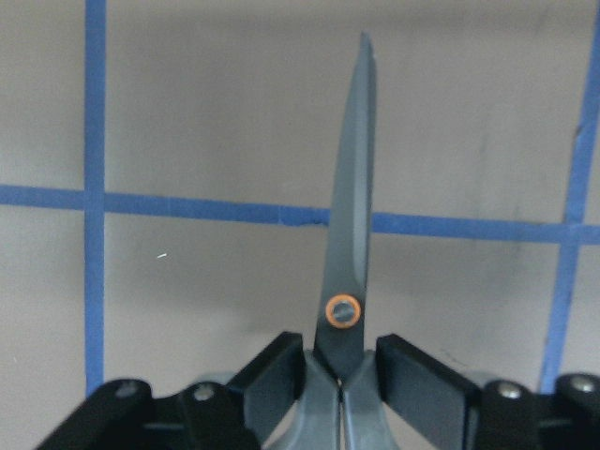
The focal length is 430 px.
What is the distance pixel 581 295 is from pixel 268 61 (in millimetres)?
194

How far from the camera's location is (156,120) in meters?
0.209

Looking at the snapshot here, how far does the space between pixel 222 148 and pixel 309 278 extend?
7.7 cm

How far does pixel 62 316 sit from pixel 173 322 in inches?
2.23

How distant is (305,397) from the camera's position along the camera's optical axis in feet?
0.398

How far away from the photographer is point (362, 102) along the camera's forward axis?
0.484ft

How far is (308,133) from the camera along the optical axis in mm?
210

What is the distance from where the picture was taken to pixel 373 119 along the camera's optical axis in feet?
0.485

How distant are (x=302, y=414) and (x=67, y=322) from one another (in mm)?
157

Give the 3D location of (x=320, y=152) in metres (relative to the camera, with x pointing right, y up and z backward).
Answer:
(0.008, 0.035, -0.210)

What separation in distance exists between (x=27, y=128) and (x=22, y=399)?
5.45 inches

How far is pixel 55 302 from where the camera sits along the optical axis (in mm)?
218

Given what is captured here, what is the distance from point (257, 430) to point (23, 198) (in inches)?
6.94

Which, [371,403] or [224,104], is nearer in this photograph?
[371,403]

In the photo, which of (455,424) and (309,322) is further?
(309,322)

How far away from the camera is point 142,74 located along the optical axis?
20.8cm

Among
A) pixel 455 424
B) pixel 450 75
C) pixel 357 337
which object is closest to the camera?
pixel 455 424

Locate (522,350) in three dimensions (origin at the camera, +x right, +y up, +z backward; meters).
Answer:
(0.111, -0.064, -0.220)

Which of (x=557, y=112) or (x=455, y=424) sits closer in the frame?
(x=455, y=424)

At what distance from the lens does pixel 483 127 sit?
21.0 cm

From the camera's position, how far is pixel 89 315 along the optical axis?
219mm

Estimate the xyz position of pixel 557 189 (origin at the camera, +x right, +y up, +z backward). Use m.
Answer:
(0.124, 0.017, -0.212)

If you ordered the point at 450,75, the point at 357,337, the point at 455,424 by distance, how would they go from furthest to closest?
the point at 450,75 → the point at 357,337 → the point at 455,424
